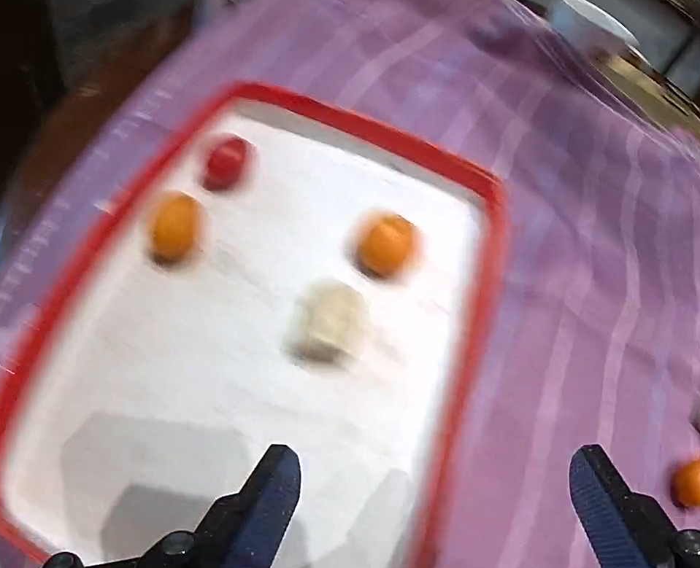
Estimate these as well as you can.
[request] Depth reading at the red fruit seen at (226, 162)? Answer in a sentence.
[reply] The distance between the lens and the red fruit seen at (226, 162) is 253 mm.
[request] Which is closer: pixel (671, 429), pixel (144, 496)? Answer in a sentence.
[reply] Between pixel (144, 496) and pixel (671, 429), the nearer to the camera turns out to be pixel (144, 496).
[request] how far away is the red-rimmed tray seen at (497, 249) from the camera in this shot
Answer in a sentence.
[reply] From the lens, the red-rimmed tray seen at (497, 249) is about 246 mm away.
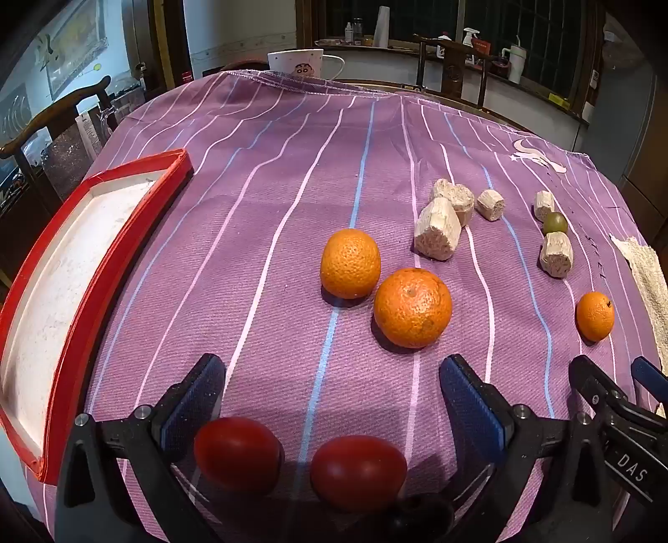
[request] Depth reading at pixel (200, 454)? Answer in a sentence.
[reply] The distance between the lens and pixel (200, 454) is 64 mm.
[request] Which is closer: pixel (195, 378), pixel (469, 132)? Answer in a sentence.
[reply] Between pixel (469, 132) and pixel (195, 378), the nearer to the camera turns out to be pixel (195, 378).
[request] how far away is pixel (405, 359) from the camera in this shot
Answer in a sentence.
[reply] From the lens, pixel (405, 359) is about 111 mm away.
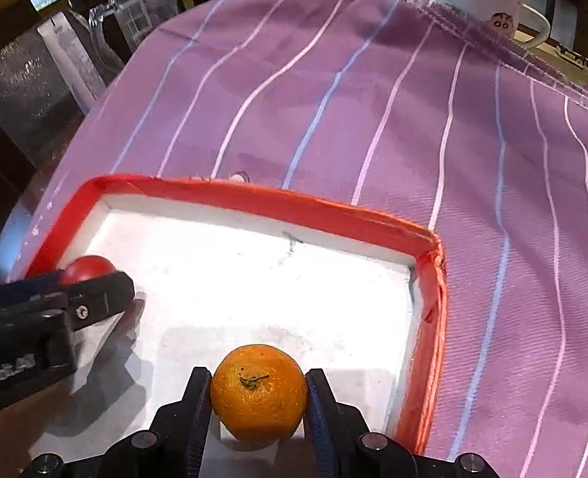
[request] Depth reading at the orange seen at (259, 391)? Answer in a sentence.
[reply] The distance between the lens and the orange seen at (259, 391) is 100 mm.
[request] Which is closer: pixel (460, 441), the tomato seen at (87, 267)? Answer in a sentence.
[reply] Between the tomato seen at (87, 267) and pixel (460, 441), the nearer to the camera turns out to be pixel (460, 441).
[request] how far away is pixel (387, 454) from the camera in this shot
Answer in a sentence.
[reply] From the lens, pixel (387, 454) is about 65 mm away.
